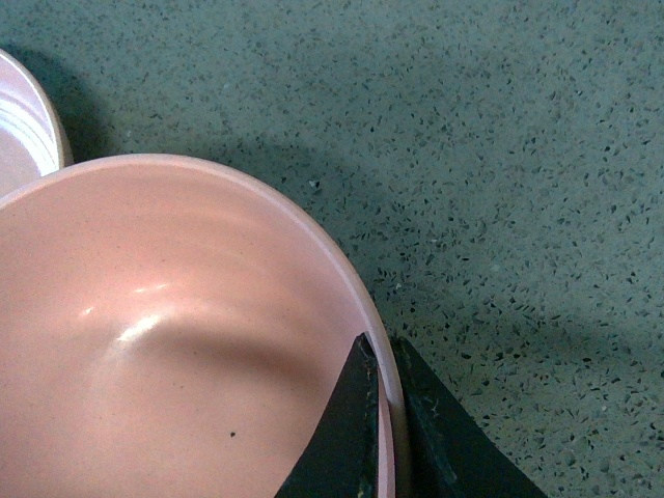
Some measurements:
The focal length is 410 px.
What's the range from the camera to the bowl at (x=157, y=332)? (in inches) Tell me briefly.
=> The camera sees the bowl at (x=157, y=332) at a depth of 5.4 in.
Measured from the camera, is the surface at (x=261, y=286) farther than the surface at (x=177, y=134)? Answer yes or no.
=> no
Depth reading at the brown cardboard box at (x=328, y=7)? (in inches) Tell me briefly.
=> I can't tell, because I don't see any brown cardboard box.
